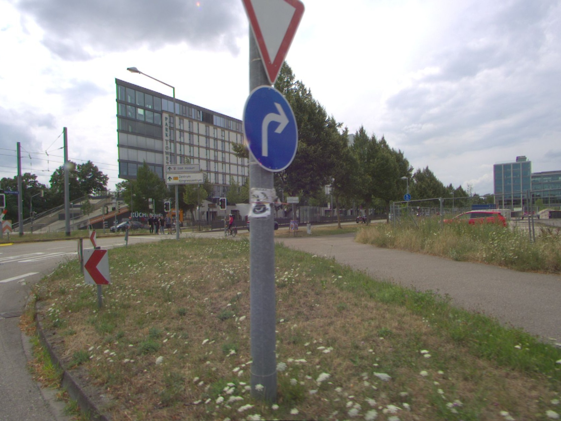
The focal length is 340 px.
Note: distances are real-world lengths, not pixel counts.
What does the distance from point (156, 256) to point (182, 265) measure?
8.14 ft

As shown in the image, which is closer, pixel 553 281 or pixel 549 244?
pixel 553 281

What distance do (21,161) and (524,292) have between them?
39.6 m

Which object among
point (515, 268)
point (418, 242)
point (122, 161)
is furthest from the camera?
point (122, 161)

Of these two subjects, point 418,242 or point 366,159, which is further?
point 366,159

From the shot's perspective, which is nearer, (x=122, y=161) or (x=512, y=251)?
(x=512, y=251)

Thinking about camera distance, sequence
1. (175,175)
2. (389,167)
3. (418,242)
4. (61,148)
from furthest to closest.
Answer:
1. (389,167)
2. (61,148)
3. (175,175)
4. (418,242)

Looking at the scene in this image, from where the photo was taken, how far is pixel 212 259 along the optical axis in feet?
38.1

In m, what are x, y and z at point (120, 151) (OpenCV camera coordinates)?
(-32.54, -11.51, 70.23)

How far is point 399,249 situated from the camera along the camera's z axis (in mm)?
13805

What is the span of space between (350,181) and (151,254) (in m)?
29.8

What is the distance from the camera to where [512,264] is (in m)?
8.74

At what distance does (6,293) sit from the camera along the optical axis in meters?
6.98

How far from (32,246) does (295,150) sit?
70.9 feet

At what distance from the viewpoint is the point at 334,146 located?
90.8 feet

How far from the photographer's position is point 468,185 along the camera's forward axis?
203 feet

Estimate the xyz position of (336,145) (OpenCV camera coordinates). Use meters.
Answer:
(4.47, -4.97, 27.57)

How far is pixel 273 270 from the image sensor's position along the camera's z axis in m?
8.75

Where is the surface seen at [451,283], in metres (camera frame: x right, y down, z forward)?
(3.56, 1.47, 7.14)

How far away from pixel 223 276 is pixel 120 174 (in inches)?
2764

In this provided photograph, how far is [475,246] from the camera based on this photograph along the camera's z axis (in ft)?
35.2

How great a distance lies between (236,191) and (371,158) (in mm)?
24955

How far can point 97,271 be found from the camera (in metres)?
5.02
